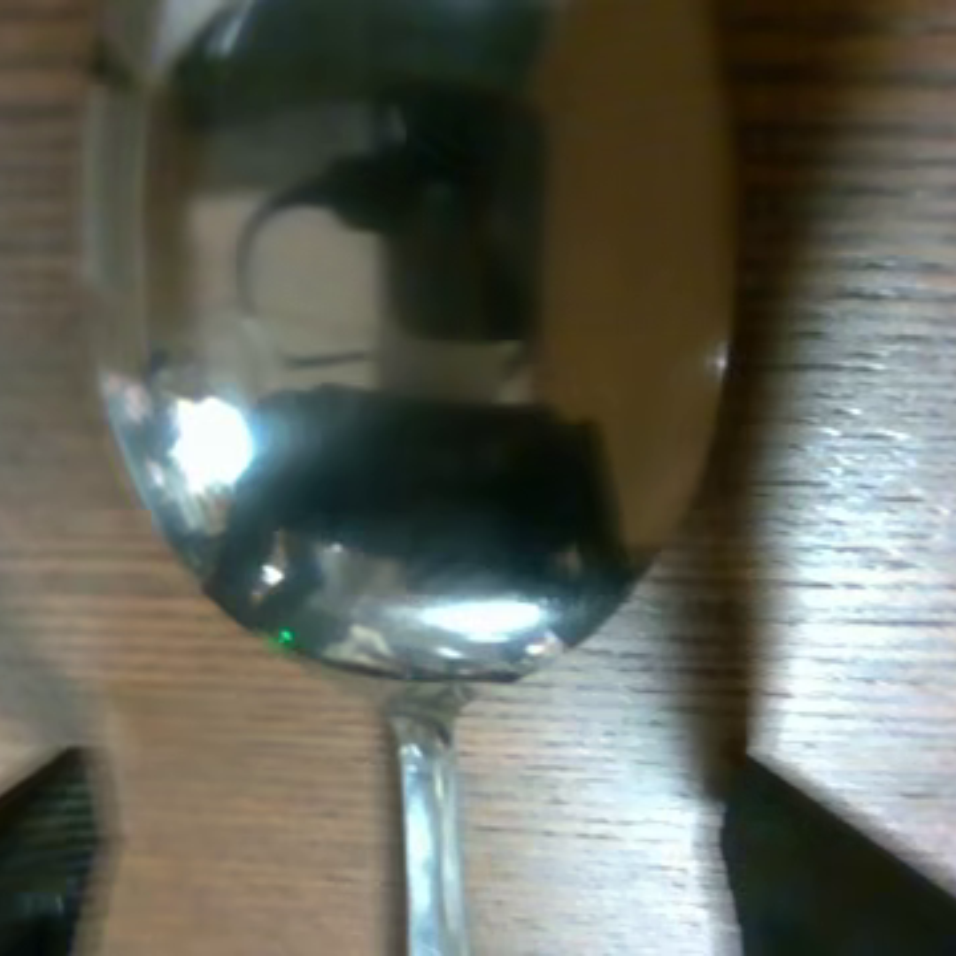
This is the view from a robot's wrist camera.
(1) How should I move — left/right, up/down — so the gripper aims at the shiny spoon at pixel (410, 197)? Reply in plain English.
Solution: I'd say 0.0 in right and 2.5 in up.
